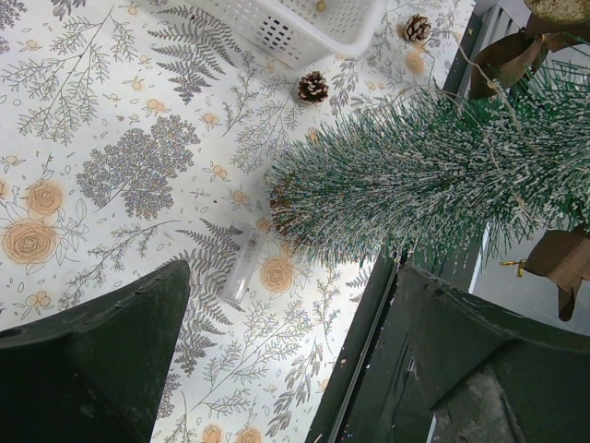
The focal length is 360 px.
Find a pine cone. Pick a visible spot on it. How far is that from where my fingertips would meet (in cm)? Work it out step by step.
Where the fingertips would meet: at (291, 271), depth: about 14.9 cm
Pine cone: at (312, 85), depth: about 43.6 cm
Forward = object depth - fingertip depth = 43.6 - 14.9 = 28.7 cm
Right of the fingertips: about 2.1 cm
Down from the fingertips: about -18.9 cm
Distance = sqrt(forward^2 + right^2 + down^2) = sqrt(28.7^2 + 2.1^2 + (-18.9)^2) = 34.4 cm
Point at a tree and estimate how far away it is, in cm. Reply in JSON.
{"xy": [420, 173], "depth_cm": 20.3}
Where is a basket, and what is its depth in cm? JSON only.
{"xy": [289, 29], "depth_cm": 37.8}
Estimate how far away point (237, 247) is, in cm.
39.4
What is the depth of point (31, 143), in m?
0.329
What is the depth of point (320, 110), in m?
0.473
